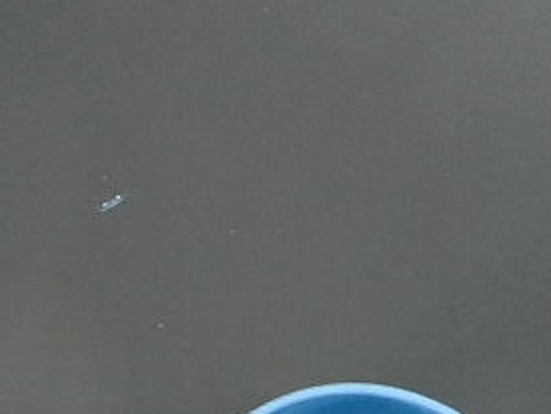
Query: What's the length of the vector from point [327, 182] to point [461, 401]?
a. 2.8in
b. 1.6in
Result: a
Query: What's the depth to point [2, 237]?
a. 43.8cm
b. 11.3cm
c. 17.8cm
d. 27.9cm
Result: d
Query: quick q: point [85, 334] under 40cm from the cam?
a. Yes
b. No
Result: a
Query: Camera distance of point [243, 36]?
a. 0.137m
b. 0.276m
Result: b
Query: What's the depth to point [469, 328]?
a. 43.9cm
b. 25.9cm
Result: b
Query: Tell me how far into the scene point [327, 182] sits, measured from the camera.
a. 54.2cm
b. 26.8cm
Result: b
